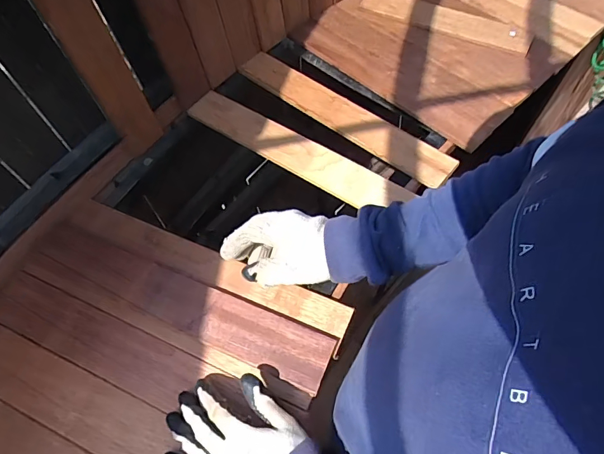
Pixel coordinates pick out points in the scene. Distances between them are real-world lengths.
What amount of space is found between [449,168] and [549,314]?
45.5 centimetres

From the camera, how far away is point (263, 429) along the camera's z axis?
1.337 ft

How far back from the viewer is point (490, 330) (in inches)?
9.92

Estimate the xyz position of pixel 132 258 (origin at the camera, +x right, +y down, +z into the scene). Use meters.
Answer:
(-0.226, 0.041, 0.564)

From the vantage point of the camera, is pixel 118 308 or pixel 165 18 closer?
pixel 118 308

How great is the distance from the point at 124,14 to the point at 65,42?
0.425 ft

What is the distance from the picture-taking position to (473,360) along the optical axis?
25.2cm

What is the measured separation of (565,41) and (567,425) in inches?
33.66

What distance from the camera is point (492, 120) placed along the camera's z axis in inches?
27.60

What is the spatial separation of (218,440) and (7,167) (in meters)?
0.458

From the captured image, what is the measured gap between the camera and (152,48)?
2.176 ft

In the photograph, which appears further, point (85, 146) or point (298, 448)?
point (85, 146)

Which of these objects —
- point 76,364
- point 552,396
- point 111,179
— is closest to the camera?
point 552,396

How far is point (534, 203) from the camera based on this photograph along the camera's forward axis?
259 millimetres

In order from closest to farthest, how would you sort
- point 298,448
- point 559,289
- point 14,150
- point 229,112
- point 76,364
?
point 559,289, point 298,448, point 76,364, point 14,150, point 229,112

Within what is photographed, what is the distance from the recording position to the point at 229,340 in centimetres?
49.9

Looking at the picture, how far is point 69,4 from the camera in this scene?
0.505 metres

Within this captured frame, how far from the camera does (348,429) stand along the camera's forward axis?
42.7 cm

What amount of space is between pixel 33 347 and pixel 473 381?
1.656 ft

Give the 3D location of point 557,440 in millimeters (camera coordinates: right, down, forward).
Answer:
(110, 91, 182)

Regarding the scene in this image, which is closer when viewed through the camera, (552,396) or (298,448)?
(552,396)

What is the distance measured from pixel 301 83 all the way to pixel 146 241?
389mm

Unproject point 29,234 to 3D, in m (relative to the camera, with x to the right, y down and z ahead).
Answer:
(-0.380, 0.010, 0.591)
